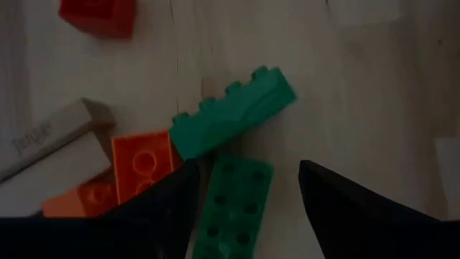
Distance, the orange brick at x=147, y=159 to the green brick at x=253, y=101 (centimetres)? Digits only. 6.4
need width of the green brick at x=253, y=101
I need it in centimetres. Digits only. 1.9
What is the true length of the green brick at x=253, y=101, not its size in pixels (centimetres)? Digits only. 6.4
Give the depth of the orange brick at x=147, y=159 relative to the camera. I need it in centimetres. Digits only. 12.5
